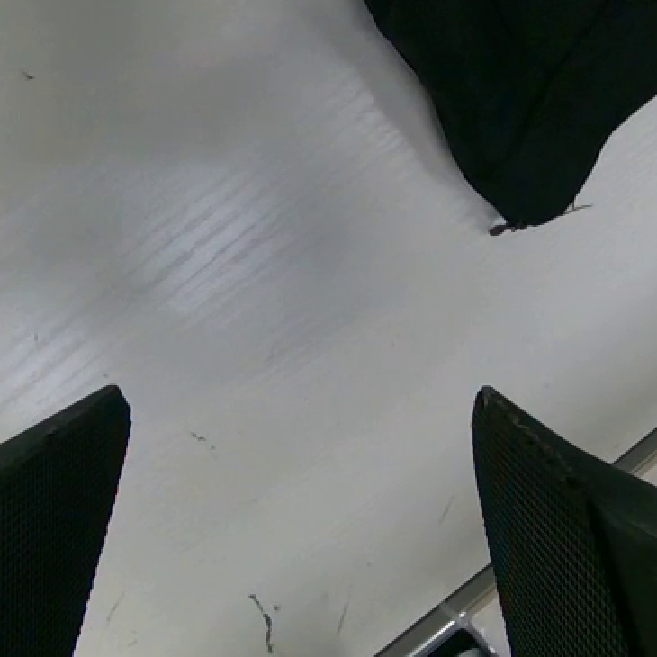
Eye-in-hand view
<question>Please report the distance between the fingertips and the black fabric at column 542, row 4. Give it in meters.</question>
<answer>0.149 m.</answer>
